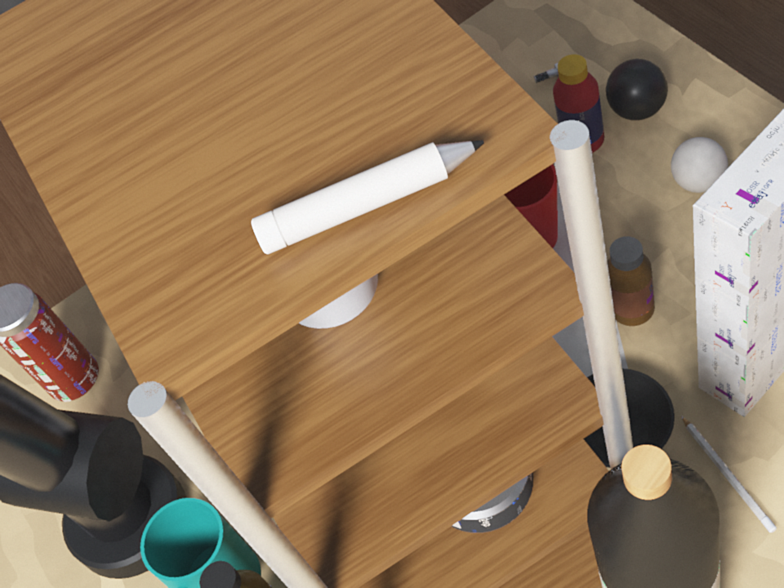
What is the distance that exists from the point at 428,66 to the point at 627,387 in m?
0.57

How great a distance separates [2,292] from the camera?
45.24 inches

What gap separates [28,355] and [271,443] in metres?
0.59

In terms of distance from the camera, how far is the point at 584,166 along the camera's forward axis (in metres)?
0.55

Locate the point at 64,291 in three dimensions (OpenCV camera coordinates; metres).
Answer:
(-0.671, -0.004, 2.371)

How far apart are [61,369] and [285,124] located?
688mm

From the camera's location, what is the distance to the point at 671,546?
75.0cm

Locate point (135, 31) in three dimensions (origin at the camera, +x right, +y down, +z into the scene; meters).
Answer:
(-0.146, -0.149, 0.659)

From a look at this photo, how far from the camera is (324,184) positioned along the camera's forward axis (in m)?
0.56

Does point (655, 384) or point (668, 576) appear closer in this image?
point (668, 576)

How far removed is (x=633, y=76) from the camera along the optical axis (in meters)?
1.23

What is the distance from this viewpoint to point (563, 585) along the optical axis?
1.00 metres

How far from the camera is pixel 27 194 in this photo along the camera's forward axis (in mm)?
2552

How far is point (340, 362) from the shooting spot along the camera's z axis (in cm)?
67.3

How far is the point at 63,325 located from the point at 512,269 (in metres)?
0.65

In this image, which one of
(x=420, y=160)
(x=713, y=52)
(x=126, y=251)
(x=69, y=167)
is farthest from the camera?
(x=713, y=52)

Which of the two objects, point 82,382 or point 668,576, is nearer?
point 668,576
